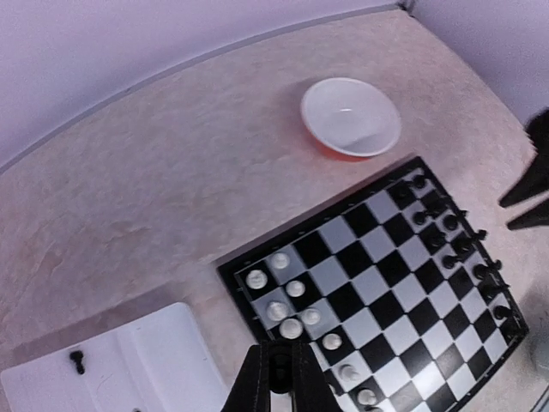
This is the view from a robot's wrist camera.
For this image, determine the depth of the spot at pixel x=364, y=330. Roughly 274 millimeters
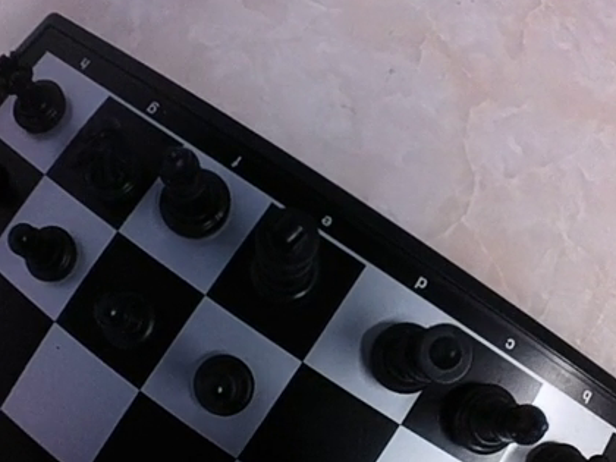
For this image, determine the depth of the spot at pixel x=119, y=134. Roughly 148 millimeters
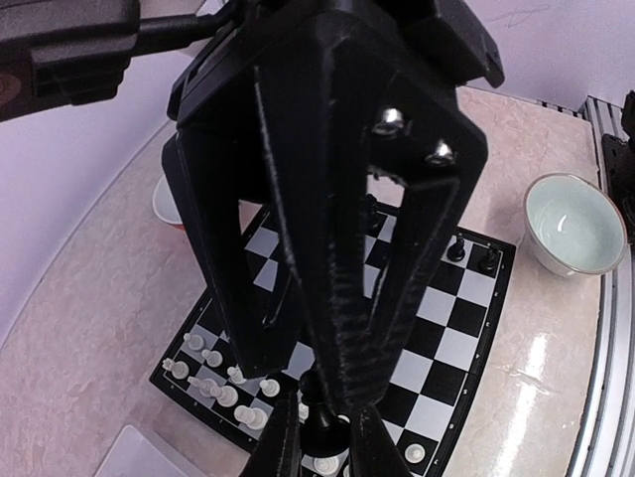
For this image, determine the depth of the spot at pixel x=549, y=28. Roughly 414 millimeters
